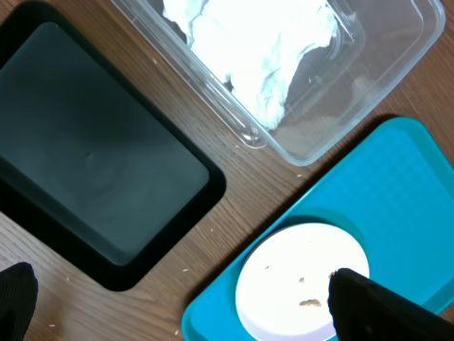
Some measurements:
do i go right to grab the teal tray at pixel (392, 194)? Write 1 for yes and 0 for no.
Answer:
1
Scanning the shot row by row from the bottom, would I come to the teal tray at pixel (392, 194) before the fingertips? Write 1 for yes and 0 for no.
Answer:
0
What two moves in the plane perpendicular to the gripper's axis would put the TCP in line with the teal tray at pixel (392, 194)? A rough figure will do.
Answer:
right: 28 cm; down: 14 cm
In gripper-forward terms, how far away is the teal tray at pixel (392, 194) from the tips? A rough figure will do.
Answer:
approximately 29 cm
